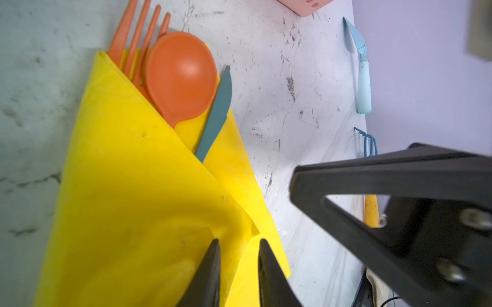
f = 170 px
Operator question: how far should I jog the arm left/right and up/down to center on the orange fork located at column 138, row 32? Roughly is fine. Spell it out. left by five centimetres / up by ten centimetres
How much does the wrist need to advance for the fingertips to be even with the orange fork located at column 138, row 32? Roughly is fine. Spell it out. five centimetres
